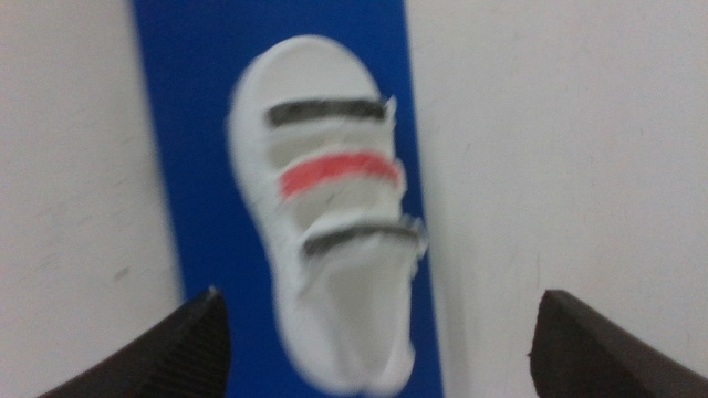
(1) Locate a shoe and estimate the distance from the camera (centimeters).
Solution: column 332, row 243, 16.3 cm
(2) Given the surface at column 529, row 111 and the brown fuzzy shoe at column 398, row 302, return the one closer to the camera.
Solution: Not in this picture.
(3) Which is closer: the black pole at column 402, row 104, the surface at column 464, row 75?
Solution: Can't see any black pole.
